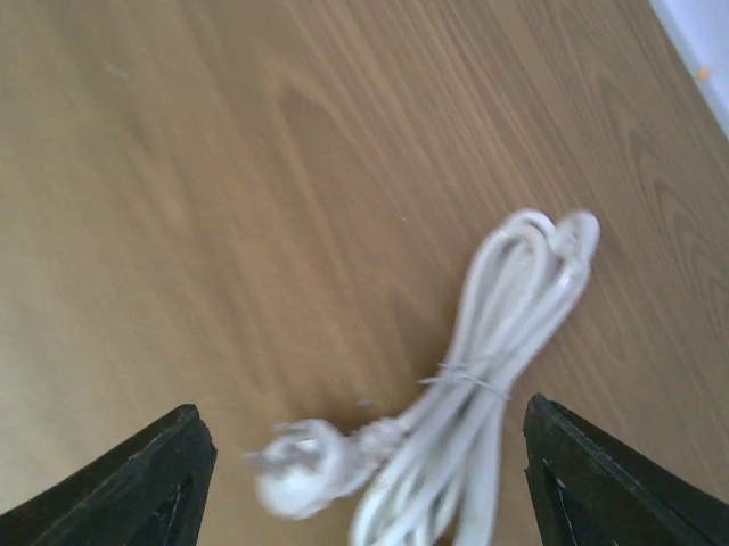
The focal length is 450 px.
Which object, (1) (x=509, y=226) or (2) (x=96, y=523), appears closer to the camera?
(2) (x=96, y=523)

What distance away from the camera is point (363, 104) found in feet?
0.71

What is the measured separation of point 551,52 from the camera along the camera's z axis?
0.24 metres

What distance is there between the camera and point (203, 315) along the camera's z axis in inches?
7.37

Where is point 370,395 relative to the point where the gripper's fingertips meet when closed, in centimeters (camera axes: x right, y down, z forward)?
(0.2, 2.0, 10.1)

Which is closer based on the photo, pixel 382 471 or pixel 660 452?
pixel 382 471

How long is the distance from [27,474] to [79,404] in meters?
0.03

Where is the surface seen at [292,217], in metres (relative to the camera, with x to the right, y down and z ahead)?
(-0.033, -0.026, 0.201)

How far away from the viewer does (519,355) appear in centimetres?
18.5

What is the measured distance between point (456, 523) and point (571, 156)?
0.628 feet

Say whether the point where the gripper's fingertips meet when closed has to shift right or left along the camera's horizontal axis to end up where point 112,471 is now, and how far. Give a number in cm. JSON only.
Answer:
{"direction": "left", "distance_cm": 3.9}

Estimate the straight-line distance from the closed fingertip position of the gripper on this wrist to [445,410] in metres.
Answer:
0.10

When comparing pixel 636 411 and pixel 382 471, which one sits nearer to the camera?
pixel 382 471

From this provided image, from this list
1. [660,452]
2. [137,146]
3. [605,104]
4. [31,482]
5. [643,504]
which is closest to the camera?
[643,504]

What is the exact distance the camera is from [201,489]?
95 millimetres

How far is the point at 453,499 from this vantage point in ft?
0.59

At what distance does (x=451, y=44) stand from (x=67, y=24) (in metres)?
0.18

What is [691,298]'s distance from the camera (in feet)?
0.79

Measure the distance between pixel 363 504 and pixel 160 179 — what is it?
0.16 meters

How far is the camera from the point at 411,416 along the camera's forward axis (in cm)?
18.9

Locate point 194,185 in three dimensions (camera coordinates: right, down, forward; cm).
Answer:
(-7.5, -3.9, 19.4)

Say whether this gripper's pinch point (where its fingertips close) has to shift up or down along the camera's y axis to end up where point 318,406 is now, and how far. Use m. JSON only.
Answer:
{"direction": "down", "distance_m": 0.024}

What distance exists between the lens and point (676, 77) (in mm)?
260

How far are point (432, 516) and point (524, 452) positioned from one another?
0.195 feet

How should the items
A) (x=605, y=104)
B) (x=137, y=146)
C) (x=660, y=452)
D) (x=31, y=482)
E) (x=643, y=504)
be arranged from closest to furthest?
(x=643, y=504), (x=31, y=482), (x=137, y=146), (x=660, y=452), (x=605, y=104)

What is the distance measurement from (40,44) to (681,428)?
35.2 centimetres

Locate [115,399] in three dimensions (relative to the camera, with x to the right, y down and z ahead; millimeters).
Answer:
(-100, 50, 176)
